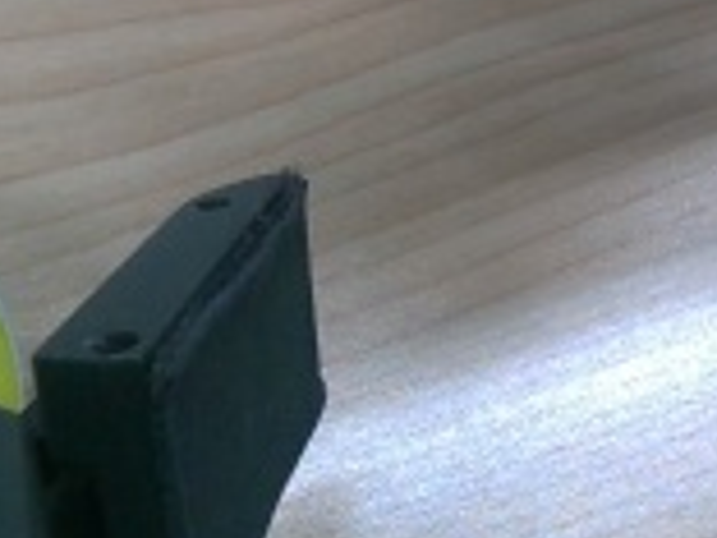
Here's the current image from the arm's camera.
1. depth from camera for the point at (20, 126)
Close to 6.5 inches.
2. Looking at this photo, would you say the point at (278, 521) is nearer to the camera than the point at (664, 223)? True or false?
True
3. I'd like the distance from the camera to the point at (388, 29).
The depth is 6.9 inches.
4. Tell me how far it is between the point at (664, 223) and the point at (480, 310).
Close to 1.4 inches.
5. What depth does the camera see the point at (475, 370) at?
I'd say 5.6 inches.
